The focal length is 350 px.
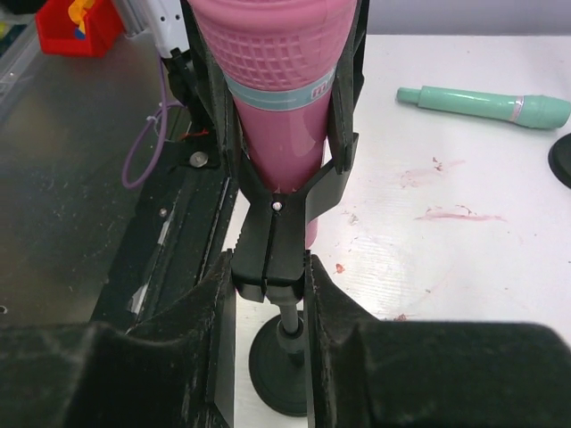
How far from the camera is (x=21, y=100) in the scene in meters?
0.683

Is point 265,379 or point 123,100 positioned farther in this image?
point 123,100

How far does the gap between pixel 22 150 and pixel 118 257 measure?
1.046 feet

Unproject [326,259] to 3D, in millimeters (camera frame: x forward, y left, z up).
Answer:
(449, -50, -56)

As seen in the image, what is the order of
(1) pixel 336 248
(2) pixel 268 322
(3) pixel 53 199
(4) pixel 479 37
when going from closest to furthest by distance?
(2) pixel 268 322, (1) pixel 336 248, (3) pixel 53 199, (4) pixel 479 37

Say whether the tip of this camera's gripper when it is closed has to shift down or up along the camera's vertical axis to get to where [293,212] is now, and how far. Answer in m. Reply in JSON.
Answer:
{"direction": "up", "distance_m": 0.021}

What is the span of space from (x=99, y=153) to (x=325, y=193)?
1.817ft

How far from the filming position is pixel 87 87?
679 mm

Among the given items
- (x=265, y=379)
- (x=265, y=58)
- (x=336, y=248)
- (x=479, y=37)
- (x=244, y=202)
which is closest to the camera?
(x=265, y=58)

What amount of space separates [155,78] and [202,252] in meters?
0.394

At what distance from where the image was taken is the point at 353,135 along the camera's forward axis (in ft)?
0.427

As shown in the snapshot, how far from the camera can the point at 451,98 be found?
1.726 feet

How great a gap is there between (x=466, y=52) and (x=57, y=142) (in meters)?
0.740

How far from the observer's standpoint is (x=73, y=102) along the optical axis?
661mm

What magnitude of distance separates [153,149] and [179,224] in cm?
16.1

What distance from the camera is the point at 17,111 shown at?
66.7cm

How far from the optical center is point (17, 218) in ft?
1.762

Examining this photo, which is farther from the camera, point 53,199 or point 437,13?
point 437,13

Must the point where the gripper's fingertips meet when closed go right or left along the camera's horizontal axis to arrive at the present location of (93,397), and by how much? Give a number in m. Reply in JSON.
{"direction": "left", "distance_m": 0.017}

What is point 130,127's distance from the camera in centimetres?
61.1

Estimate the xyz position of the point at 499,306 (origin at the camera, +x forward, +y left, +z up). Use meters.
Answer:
(0.398, -0.242, -0.104)

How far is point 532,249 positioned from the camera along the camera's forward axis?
42.6 cm

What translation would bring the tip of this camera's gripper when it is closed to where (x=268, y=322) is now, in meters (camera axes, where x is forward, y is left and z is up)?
(0.265, 0.016, -0.106)

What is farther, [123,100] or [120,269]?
[123,100]

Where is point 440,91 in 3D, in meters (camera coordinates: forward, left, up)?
(0.532, -0.233, 0.191)

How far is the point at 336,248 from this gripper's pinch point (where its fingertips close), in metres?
0.315

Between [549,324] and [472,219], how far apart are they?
0.471ft
